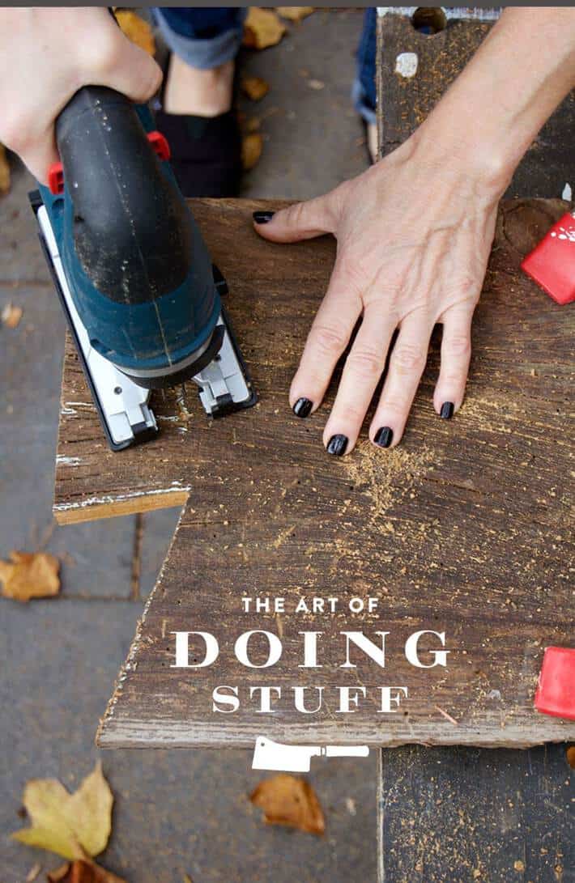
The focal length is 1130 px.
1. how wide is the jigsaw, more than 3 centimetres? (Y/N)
Y
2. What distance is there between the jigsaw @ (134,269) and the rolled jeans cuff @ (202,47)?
About 60.6 centimetres
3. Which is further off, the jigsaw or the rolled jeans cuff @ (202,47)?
The rolled jeans cuff
